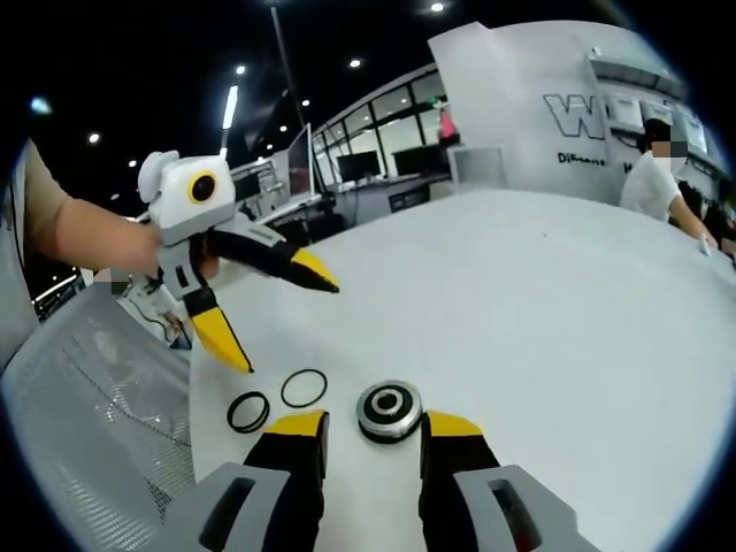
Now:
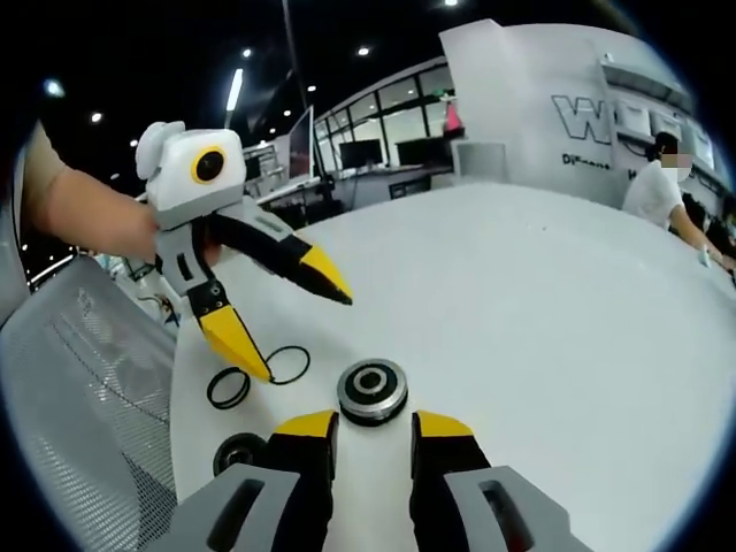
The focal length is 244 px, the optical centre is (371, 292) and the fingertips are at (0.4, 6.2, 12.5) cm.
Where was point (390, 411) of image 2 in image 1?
[407, 429]
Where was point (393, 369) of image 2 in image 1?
[408, 389]
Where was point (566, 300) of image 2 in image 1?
[567, 306]
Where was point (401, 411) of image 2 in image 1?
[417, 428]
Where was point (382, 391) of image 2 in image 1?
[399, 411]
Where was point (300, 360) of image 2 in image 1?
[317, 383]
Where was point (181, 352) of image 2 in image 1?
[195, 375]
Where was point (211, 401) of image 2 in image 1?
[231, 426]
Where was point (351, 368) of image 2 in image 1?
[368, 390]
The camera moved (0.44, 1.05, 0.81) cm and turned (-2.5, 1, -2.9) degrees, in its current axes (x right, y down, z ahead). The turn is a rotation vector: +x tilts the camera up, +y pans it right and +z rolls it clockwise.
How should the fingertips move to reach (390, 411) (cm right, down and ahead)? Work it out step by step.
Same point in image 1: (407, 429)
Lens distortion: too large to triangulate
Estimated depth ≈ 12.7 cm
Right of the camera ≈ 1.1 cm
Down from the camera ≈ 6.8 cm
Offset = (right, down, depth) - fingertips = (1.1, 6.8, 12.7) - (0.4, 6.2, 12.5) = (0.7, 0.6, 0.2) cm
Between the fingers? yes
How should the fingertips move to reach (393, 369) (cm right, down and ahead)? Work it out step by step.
Same point in image 1: (408, 389)
Lens distortion: small
Without the rotation = (408, 389) rotated by (2.5, -1, 2.9) degrees = (398, 378)
Disparity in y = 378 - 369 = 9 px, too small to triangulate
Estimated depth ≈ 14.3 cm
Right of the camera ≈ 1.4 cm
Down from the camera ≈ 4.7 cm
Offset = (right, down, depth) - fingertips = (1.4, 4.7, 14.3) - (0.4, 6.2, 12.5) = (1.0, -1.5, 1.8) cm
Between the fingers? no
